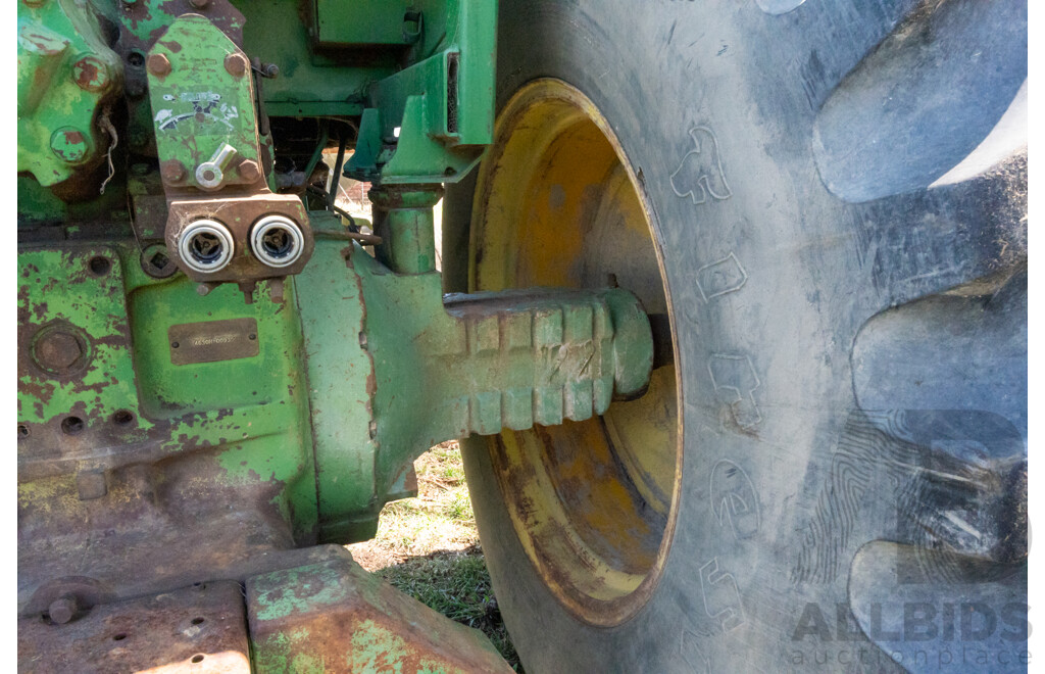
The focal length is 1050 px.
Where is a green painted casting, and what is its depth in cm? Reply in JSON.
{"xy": [446, 369], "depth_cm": 160.7}
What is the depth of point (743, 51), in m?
1.170
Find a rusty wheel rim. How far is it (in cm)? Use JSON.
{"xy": [637, 442], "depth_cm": 190.6}
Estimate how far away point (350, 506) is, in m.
1.512
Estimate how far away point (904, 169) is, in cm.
105.7
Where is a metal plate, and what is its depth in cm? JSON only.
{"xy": [213, 341], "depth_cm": 141.5}
